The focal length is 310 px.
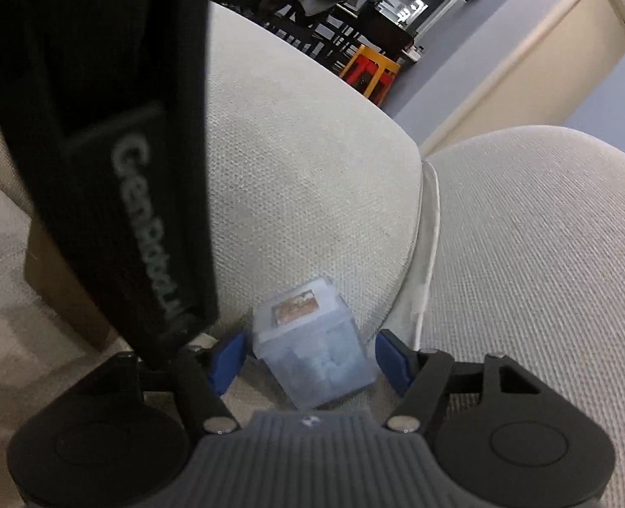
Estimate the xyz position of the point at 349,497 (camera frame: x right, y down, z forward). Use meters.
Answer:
(0.005, 0.036, 0.036)

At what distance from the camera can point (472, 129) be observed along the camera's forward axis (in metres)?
1.415

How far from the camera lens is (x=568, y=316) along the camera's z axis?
0.318 feet

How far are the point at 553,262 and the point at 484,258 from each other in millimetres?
43

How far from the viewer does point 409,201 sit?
9.64 inches

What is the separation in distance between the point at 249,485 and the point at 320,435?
0.017 m

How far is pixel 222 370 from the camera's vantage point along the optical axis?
0.315 feet

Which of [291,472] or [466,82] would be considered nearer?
[291,472]

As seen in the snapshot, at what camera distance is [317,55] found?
6.324ft

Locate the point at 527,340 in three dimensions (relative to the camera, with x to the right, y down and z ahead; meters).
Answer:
(0.091, 0.036, 0.106)

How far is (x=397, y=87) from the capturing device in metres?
1.729

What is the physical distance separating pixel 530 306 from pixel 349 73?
2.016 m

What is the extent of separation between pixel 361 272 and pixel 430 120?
4.922ft

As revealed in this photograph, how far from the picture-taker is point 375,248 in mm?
207

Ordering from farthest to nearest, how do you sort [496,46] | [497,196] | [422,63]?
1. [422,63]
2. [496,46]
3. [497,196]

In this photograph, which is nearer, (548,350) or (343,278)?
(548,350)

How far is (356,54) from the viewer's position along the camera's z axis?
5.550 ft
